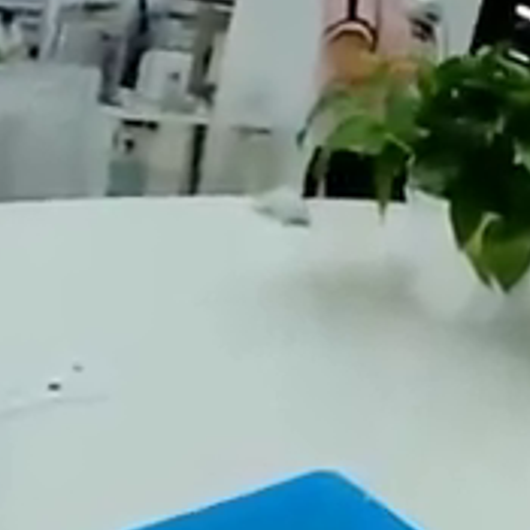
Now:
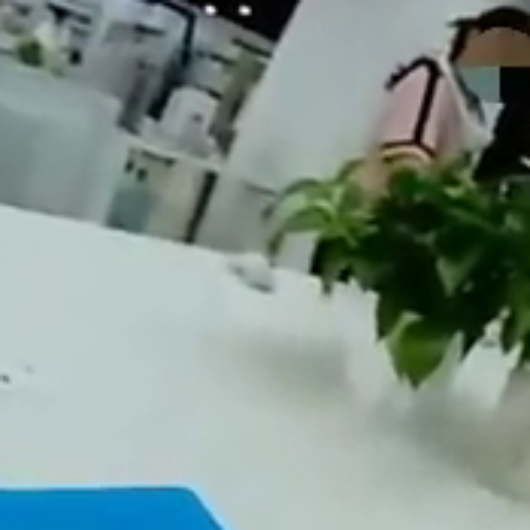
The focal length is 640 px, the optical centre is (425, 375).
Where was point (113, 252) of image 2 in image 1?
[132, 220]
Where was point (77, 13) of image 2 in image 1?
[24, 9]
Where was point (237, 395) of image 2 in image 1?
[317, 341]
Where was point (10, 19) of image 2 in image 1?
out of view
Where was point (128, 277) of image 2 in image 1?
[156, 242]
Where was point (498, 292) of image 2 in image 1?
out of view
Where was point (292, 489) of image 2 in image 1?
[414, 435]
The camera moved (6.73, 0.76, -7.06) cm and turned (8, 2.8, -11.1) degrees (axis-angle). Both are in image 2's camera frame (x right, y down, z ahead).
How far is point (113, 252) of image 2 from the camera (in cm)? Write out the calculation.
In image 1: (132, 220)
Lens distortion: too large to triangulate
Depth ≈ 88.9 cm
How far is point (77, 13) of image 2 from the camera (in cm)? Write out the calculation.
In image 1: (24, 9)
Lens distortion: too large to triangulate
Depth ≈ 391.7 cm
